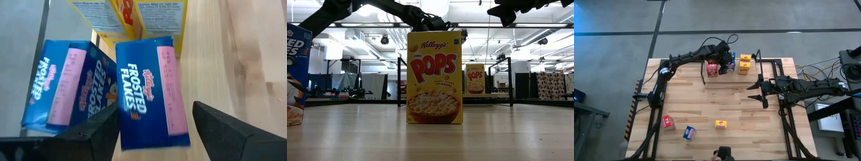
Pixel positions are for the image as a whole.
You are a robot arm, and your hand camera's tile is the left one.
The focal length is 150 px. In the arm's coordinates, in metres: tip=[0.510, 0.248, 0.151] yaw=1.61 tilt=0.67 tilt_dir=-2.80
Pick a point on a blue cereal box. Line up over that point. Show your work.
Blue cereal box: at (151, 92)
Spot straight below the gripper: (158, 107)
Offset right in the image: about 0.000 m
Offset up in the image: about 0.006 m
Image right, in the arm's axes = (cos(yaw), sin(yaw)) = (cos(1.61), sin(1.61)) = (-0.039, 0.999)
Image up, in the arm's axes = (-sin(yaw), cos(yaw)) = (-0.999, -0.039)
Move = offset right * image right + offset up * image up = 0.000 * (-0.039, 0.999) + 0.006 * (-0.999, -0.039) = (-0.006, 0.000) m
Target = tip + move = (0.510, 0.248) + (-0.006, 0.000) = (0.504, 0.248) m
Distance to move = sqrt((-0.006)^2 + 0.000^2) = 0.006 m
Lined up already (within 0.02 m)? 0.006 < 0.02, so yes
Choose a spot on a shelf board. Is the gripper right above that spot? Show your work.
Shelf board: at (215, 53)
Spot straight below the gripper: (158, 107)
Offset right in the image: about 0.071 m
Offset up in the image: about 0.085 m
Image right, in the arm's axes = (cos(yaw), sin(yaw)) = (cos(1.61), sin(1.61)) = (-0.039, 0.999)
Image up, in the arm's axes = (-sin(yaw), cos(yaw)) = (-0.999, -0.039)
Move = offset right * image right + offset up * image up = 0.071 * (-0.039, 0.999) + 0.085 * (-0.999, -0.039) = (-0.088, 0.068) m
Target = tip + move = (0.510, 0.248) + (-0.088, 0.068) = (0.422, 0.316) m
Distance to move = sqrt((-0.088)^2 + 0.068^2) = 0.111 m
Lined up (within 0.02 m)? 0.111 >= 0.02, so no
